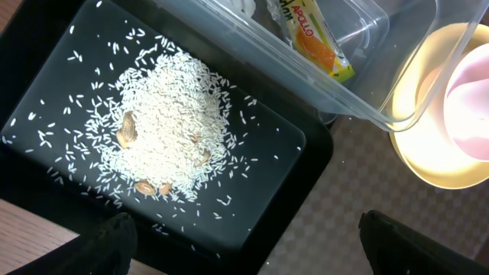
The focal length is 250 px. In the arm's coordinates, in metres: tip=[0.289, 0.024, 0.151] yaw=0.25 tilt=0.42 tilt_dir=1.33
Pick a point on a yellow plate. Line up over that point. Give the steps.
Yellow plate: pixel (426, 150)
Where the gripper would land: (212, 158)
Error right in the picture ≈ 0.252 m
Error up in the picture ≈ 0.004 m
Picture right, in the arm's axes = (cos(yaw), sin(yaw)) = (cos(0.25), sin(0.25)) = (0.969, 0.247)
Picture up, in the arm's axes = (-sin(yaw), cos(yaw)) = (-0.247, 0.969)
Move = error right × picture right + error up × picture up = 0.252 × (0.969, 0.247) + 0.004 × (-0.247, 0.969) = (0.243, 0.066) m
Goal = tip + move = (0.289, 0.024) + (0.243, 0.066) = (0.532, 0.090) m
Length of the move = √(0.243² + 0.066²) = 0.252 m
Lined up already (within 0.02 m)? 0.252 ≥ 0.02, so no
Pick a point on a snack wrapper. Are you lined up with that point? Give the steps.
Snack wrapper: pixel (311, 37)
Where the gripper would land: (212, 158)
Error right in the picture ≈ 0.094 m
Error up in the picture ≈ 0.119 m
Picture right, in the arm's axes = (cos(yaw), sin(yaw)) = (cos(0.25), sin(0.25)) = (0.969, 0.247)
Picture up, in the arm's axes = (-sin(yaw), cos(yaw)) = (-0.247, 0.969)
Move = error right × picture right + error up × picture up = 0.094 × (0.969, 0.247) + 0.119 × (-0.247, 0.969) = (0.062, 0.139) m
Goal = tip + move = (0.289, 0.024) + (0.062, 0.139) = (0.351, 0.163) m
Length of the move = √(0.062² + 0.139²) = 0.152 m
Lined up (within 0.02 m)? 0.152 ≥ 0.02, so no
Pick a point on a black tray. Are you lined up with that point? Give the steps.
Black tray: pixel (273, 190)
Where the gripper would land: (212, 158)
Error right in the picture ≈ 0.065 m
Error up in the picture ≈ -0.037 m
Picture right, in the arm's axes = (cos(yaw), sin(yaw)) = (cos(0.25), sin(0.25)) = (0.969, 0.247)
Picture up, in the arm's axes = (-sin(yaw), cos(yaw)) = (-0.247, 0.969)
Move = error right × picture right + error up × picture up = 0.065 × (0.969, 0.247) + (-0.037) × (-0.247, 0.969) = (0.072, -0.020) m
Goal = tip + move = (0.289, 0.024) + (0.072, -0.020) = (0.361, 0.004) m
Length of the move = √(0.072² + (-0.020)²) = 0.075 m
Lined up (within 0.02 m)? 0.075 ≥ 0.02, so no
